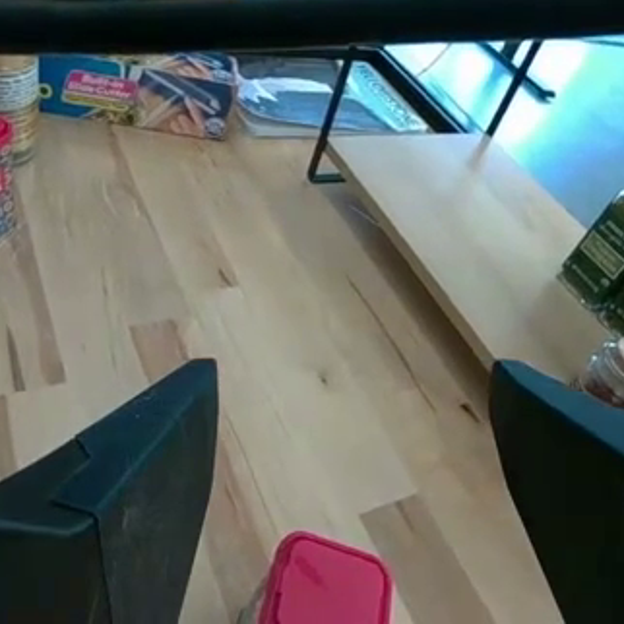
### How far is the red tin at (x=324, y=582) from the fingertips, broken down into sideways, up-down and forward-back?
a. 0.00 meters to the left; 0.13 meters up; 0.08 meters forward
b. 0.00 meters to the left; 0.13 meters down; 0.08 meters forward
b

